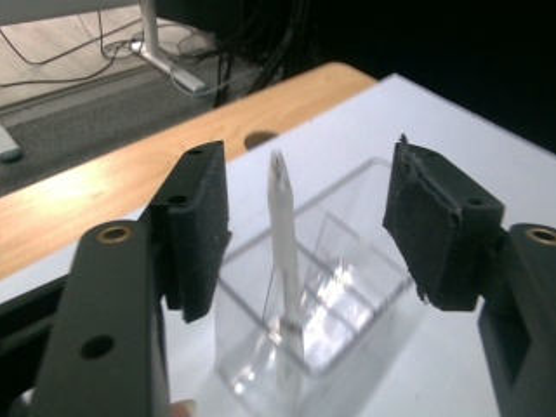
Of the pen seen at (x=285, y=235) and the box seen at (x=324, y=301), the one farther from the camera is the box.
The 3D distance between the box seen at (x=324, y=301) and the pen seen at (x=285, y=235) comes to 5.4 cm.
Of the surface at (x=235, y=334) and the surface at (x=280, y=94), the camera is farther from the surface at (x=280, y=94).
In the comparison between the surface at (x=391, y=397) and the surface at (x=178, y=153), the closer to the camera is the surface at (x=391, y=397).
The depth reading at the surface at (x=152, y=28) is 167.3 cm.
